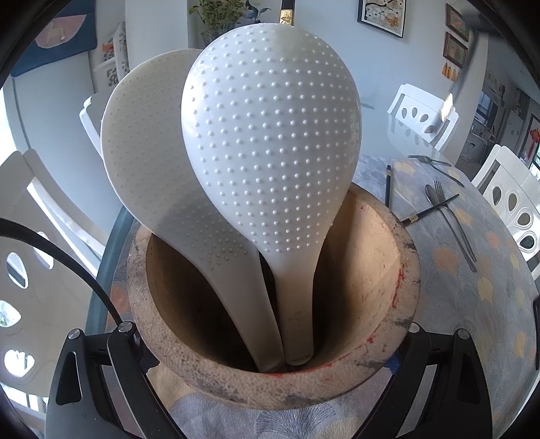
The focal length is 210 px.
1. Tell me the distance from the viewpoint to the point at column 140, row 248.
That's 61 millimetres.
2. Estimate the extra distance from the camera to the point at column 98, row 297 compared with the point at column 141, row 136.
93 millimetres behind.
3. Please tell me the depth of the point at column 203, row 390 as seen from the camera.
Around 32 millimetres.
4. Kindly provide the distance between the point at column 388, row 173 and the point at column 140, row 248.
Straight line: 364 millimetres.
5. Give me the range from the camera to the point at column 292, row 316.
About 91 millimetres.
6. For this image, determine the depth of the point at column 232, row 216.
It's roughly 68 millimetres from the lens.
7. Is the point at column 388, row 173 less than 500 millimetres out from the lens?
yes
8. Roughly how far is the point at column 292, row 316 from the point at column 203, row 390 in the actual scene?
Around 65 millimetres.
